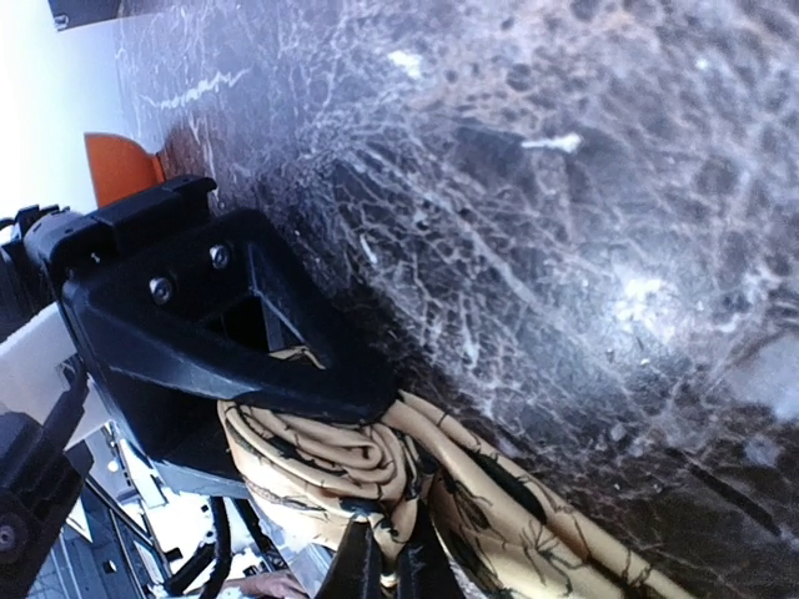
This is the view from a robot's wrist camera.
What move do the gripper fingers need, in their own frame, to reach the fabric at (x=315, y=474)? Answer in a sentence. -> I'd say 0.015 m to the left, 0.020 m up and 0.004 m back.
